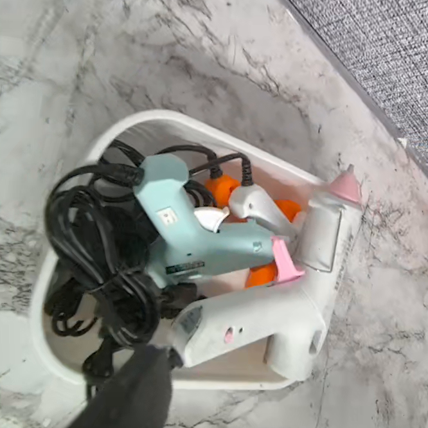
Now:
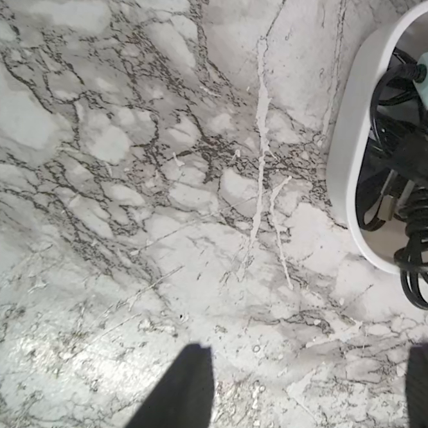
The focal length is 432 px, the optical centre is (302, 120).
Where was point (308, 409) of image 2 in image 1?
out of view
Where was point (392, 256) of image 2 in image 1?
[81, 364]
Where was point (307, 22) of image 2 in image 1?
[28, 117]
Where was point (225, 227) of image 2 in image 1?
out of view
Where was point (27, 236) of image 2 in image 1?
out of view
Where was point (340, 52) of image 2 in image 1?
[66, 149]
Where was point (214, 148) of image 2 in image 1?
out of view
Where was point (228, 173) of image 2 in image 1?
out of view
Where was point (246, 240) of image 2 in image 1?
out of view
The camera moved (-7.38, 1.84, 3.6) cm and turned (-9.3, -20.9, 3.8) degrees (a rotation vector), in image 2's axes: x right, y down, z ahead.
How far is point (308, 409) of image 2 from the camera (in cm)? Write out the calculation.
Match in image 1: out of view, so can't triangulate
Depth by eye ≈ 33.0 cm
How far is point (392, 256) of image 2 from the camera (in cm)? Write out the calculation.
Match in image 1: (81, 364)
Lens distortion: small, but non-square pixels can throw off triangulation
Depth by eye ≈ 27.1 cm
